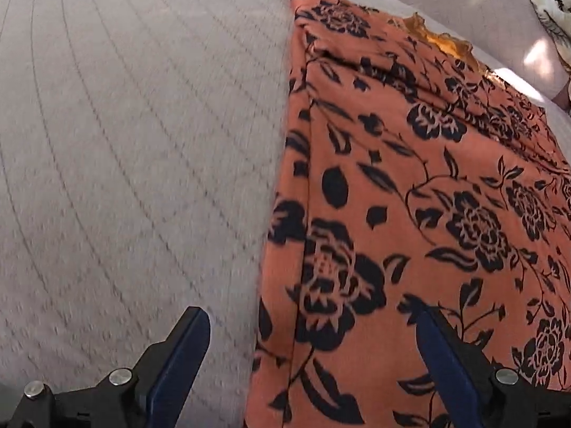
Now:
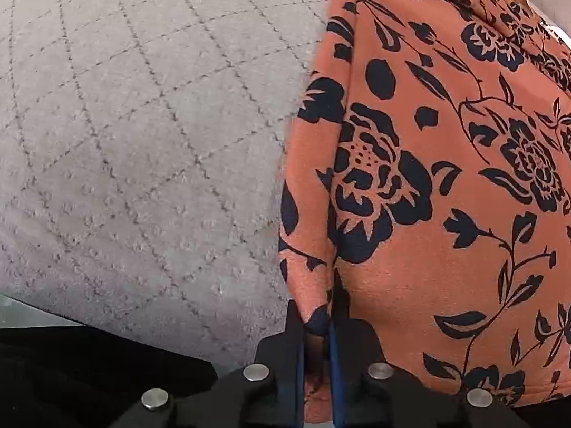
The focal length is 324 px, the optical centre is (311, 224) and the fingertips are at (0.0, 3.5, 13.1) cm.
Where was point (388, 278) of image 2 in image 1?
[354, 359]
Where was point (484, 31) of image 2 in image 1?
[428, 110]
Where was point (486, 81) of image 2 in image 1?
[432, 161]
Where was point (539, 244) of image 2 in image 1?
[487, 303]
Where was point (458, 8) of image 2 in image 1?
[404, 87]
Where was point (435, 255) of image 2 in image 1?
[392, 333]
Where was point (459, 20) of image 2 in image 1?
[404, 104]
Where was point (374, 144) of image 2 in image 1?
[333, 253]
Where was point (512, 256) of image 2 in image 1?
[461, 320]
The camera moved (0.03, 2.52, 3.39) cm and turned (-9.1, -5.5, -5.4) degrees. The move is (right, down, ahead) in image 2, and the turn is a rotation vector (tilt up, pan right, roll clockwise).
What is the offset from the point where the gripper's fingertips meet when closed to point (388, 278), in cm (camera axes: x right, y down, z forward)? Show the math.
In image 1: (354, 359)
Lens distortion: too large to triangulate
Estimated depth: about 12.9 cm
Right of the camera = (x - centre x) * depth / focal length = (388 - 311) * 12.9 / 324 = 3.1 cm
Down from the camera = (y - centre y) * depth / focal length = (278 - 224) * 12.9 / 324 = 2.1 cm
Offset = (right, down, depth) - fingertips = (3.1, 2.1, 12.9) - (0.0, 3.5, 13.1) = (3.1, -1.4, -0.2) cm
If I closed now, would that point be between the fingertips? maybe
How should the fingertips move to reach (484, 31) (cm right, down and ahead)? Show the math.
In image 1: (428, 110)
Lens distortion: too large to triangulate
Estimated depth: about 19.6 cm
Right of the camera: about 13.7 cm
Down from the camera: about -15.3 cm
Offset = (right, down, depth) - fingertips = (13.7, -15.3, 19.6) - (0.0, 3.5, 13.1) = (13.7, -18.8, 6.5) cm
If I closed now, would that point be between the fingertips? no
